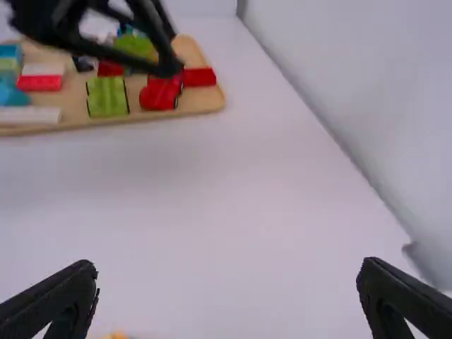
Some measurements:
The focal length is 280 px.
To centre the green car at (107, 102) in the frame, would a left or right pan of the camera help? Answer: left
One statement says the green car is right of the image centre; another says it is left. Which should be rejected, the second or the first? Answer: the first
